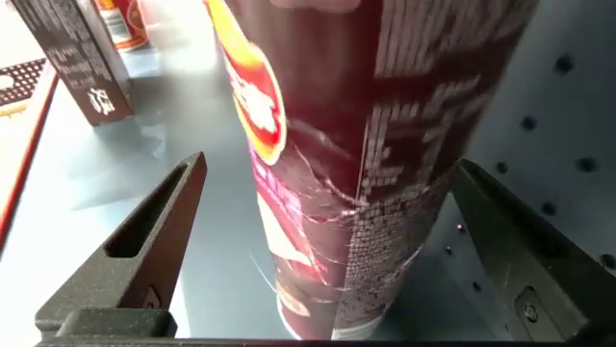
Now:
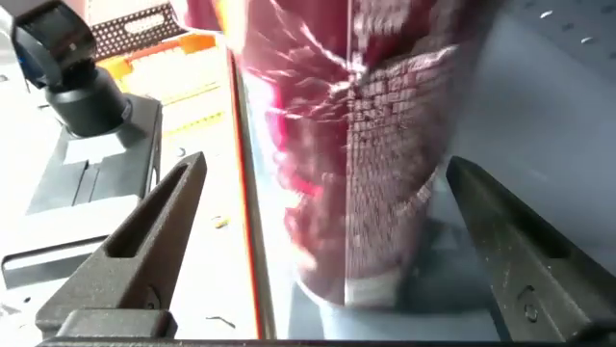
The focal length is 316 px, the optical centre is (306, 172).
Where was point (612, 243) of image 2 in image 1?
out of view
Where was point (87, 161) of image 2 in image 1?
out of view
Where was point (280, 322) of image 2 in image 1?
out of view
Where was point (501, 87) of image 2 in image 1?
hidden
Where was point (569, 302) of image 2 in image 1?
on the gripper
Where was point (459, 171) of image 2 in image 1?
on the gripper
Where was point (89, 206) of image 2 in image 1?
out of view
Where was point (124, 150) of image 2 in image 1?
out of view
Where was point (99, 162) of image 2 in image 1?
out of view
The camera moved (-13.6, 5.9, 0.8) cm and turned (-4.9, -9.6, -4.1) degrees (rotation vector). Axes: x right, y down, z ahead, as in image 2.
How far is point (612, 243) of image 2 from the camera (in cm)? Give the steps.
Same point in image 1: out of view, so can't triangulate
Depth by eye ≈ 17.5 cm
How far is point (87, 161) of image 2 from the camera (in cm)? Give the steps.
Same point in image 1: out of view, so can't triangulate
Depth by eye ≈ 42.1 cm
